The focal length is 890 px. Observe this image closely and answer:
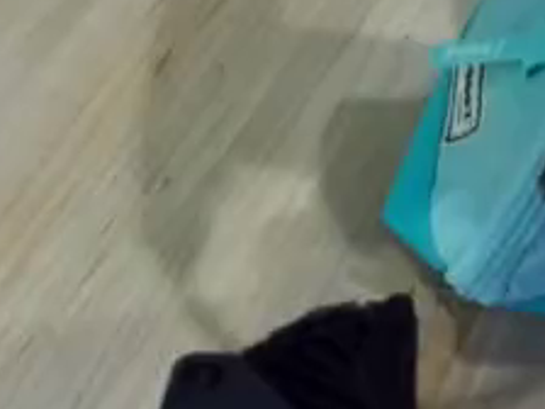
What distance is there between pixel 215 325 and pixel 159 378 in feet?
0.079

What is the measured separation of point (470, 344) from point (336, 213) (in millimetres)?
65

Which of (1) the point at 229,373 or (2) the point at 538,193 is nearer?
(1) the point at 229,373

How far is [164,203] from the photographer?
12.34 inches

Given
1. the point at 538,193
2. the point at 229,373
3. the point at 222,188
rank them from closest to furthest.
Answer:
the point at 229,373, the point at 538,193, the point at 222,188

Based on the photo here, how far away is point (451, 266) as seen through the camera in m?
0.260

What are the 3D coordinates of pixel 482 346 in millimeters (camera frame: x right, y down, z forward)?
(69, 47, 282)

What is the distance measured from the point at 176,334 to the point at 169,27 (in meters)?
0.120

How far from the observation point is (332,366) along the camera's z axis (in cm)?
16.0

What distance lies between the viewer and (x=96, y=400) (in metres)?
0.285

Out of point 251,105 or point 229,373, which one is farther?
point 251,105

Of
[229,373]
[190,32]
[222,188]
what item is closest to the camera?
[229,373]

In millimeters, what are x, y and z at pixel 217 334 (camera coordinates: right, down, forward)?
(-17, 42, 291)

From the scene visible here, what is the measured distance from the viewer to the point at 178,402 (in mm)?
146

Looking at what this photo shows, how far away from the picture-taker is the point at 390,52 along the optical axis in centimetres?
33.5

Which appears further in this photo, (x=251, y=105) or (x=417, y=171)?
(x=251, y=105)

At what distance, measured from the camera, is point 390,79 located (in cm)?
32.9

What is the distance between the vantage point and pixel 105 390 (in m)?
0.286

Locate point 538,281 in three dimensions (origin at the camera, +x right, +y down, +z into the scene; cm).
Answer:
(7.8, 2.2, 25.2)

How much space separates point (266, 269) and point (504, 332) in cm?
8.2

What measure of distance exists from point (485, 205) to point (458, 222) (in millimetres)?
13

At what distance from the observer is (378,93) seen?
32.7 centimetres

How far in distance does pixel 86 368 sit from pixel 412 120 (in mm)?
140
